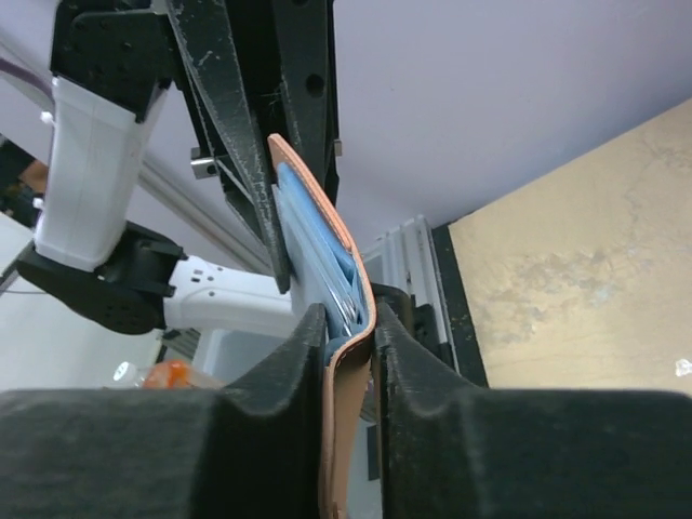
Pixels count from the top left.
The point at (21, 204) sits 2601 mm from the camera.
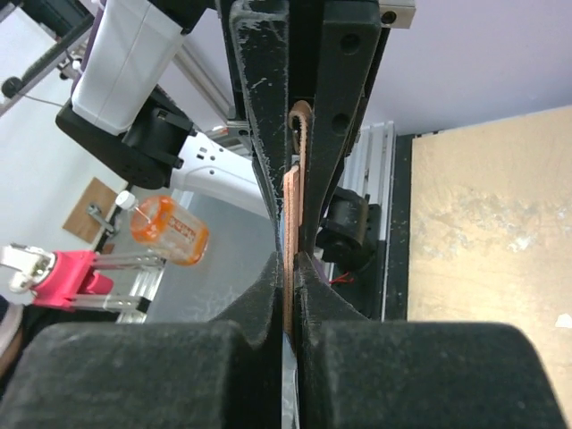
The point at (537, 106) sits 586 mm from the camera.
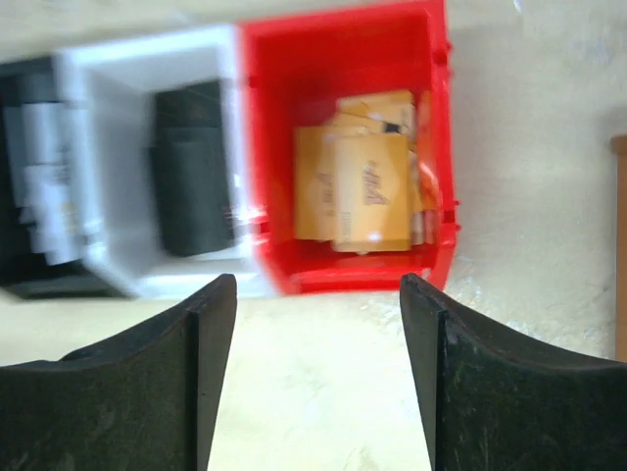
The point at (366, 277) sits 270 mm from the camera.
